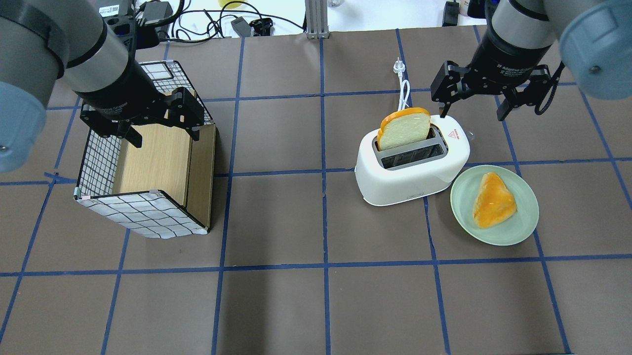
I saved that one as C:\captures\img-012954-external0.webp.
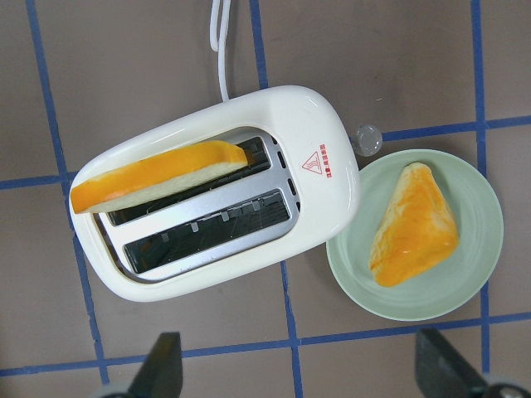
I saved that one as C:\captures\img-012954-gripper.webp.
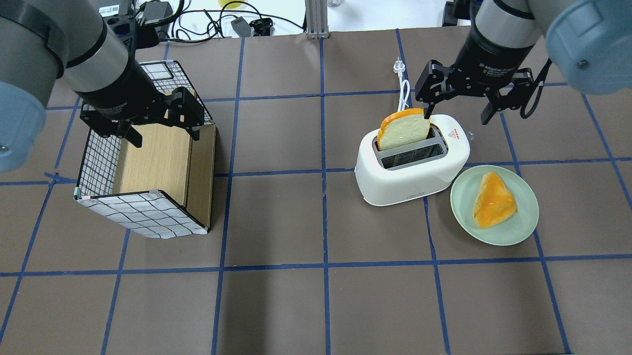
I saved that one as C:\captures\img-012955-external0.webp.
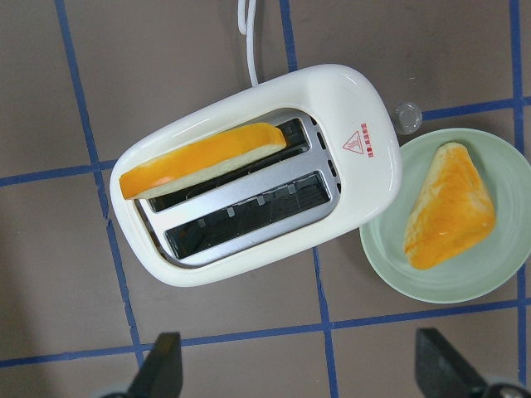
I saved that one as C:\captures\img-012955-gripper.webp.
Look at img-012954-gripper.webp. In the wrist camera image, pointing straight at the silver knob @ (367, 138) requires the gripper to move up.
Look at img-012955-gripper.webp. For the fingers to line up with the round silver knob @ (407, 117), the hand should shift 9.5cm right.
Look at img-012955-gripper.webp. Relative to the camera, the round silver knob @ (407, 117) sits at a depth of 29.5cm.
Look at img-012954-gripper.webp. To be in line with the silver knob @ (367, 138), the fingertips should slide 6.6cm right.
